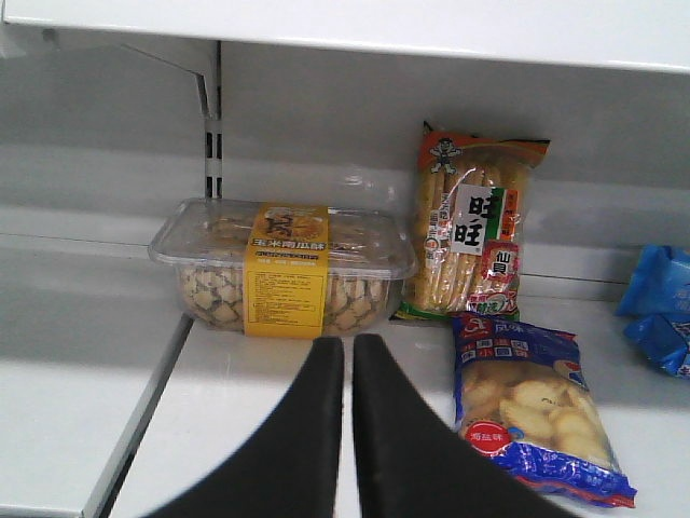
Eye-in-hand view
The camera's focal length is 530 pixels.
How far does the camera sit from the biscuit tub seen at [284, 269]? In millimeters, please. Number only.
457
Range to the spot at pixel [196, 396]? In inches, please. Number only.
16.8
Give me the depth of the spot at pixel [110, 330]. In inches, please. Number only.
19.8
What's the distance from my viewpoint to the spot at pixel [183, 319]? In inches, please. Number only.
21.2
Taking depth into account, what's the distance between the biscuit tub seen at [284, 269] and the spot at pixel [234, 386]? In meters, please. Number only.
0.105
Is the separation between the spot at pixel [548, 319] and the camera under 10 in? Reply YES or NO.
NO
